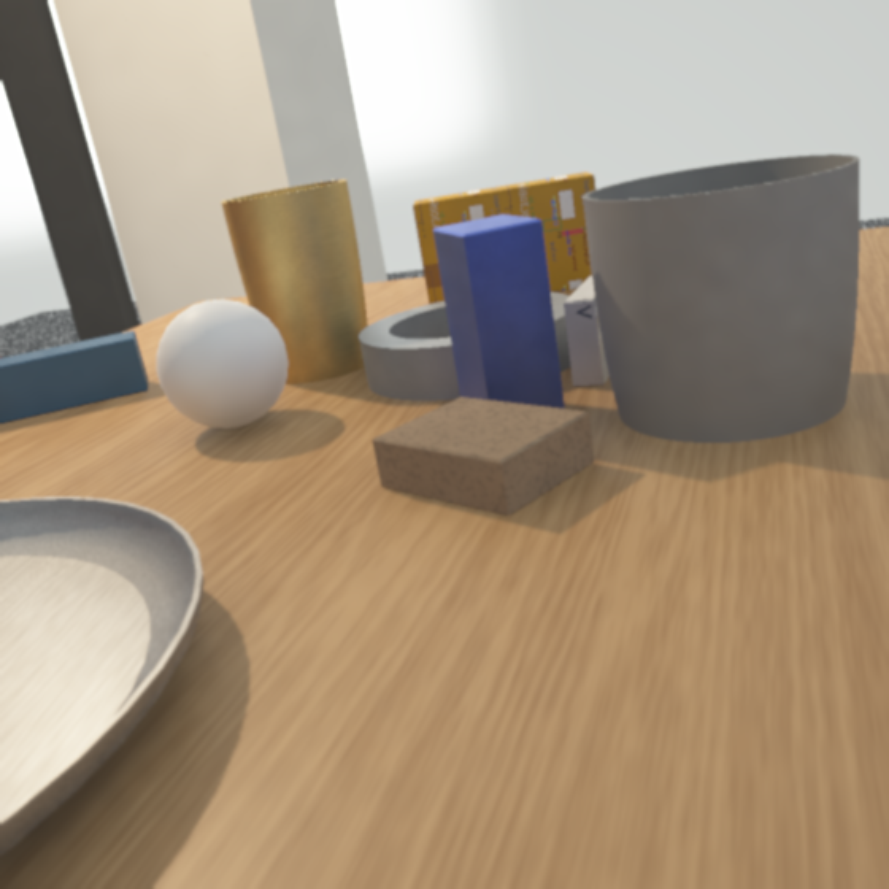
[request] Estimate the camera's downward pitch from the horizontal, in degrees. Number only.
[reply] 19
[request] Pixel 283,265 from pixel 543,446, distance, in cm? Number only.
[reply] 21
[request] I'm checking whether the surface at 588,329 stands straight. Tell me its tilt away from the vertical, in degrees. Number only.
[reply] 1
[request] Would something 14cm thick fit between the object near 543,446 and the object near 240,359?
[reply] No.
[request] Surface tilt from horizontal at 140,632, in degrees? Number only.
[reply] 0
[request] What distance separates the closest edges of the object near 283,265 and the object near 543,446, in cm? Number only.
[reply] 14
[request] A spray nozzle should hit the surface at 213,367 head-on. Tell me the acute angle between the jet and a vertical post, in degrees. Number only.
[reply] 79
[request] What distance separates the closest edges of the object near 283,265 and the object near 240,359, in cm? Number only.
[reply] 3
